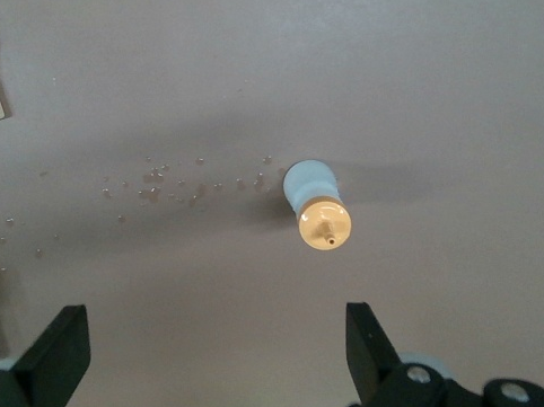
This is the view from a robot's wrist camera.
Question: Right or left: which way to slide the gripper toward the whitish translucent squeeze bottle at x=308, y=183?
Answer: right

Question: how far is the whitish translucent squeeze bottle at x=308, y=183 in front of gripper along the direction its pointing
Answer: roughly 0.367 metres

